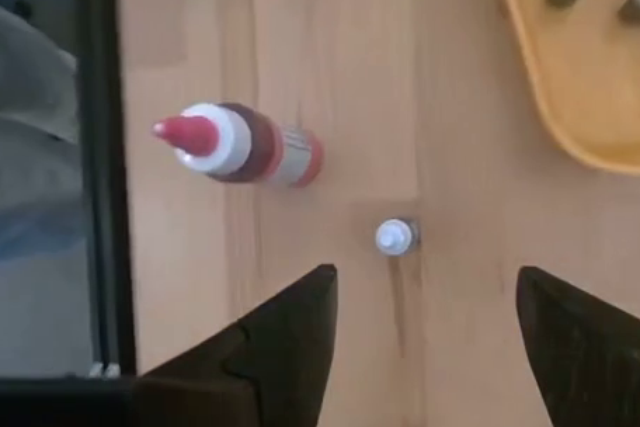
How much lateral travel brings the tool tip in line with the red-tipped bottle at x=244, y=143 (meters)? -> 0.069 meters left
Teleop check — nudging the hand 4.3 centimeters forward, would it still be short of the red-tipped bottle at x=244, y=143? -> yep
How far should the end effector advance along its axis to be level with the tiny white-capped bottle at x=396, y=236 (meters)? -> around 0.110 meters
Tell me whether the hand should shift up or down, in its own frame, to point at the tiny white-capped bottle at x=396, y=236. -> down
